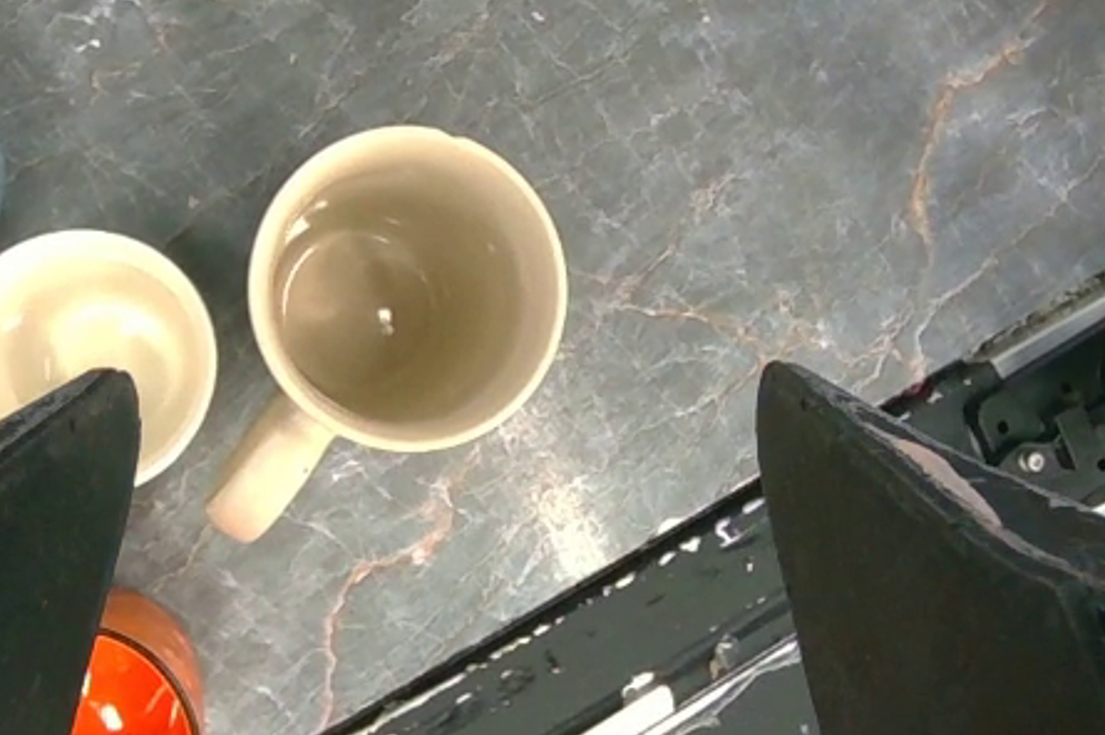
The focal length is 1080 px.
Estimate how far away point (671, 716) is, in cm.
45.1
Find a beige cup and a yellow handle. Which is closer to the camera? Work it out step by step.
Beige cup: at (405, 261), depth ~ 43.8 cm
Yellow handle: at (281, 448), depth ~ 30.6 cm
Depths: 30.6 < 43.8
Closer: yellow handle
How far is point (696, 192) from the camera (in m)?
0.480
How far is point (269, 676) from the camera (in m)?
0.420
